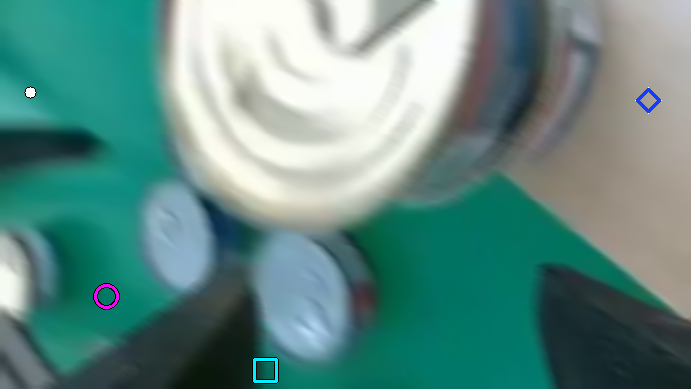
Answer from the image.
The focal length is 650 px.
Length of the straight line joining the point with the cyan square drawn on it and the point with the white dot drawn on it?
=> 0.380 m.
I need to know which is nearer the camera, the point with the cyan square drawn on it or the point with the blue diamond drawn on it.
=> The point with the blue diamond drawn on it.
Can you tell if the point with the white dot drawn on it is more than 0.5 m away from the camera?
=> Yes.
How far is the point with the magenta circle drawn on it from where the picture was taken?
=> 0.593 m.
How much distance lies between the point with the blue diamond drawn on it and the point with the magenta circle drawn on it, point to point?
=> 0.482 m.
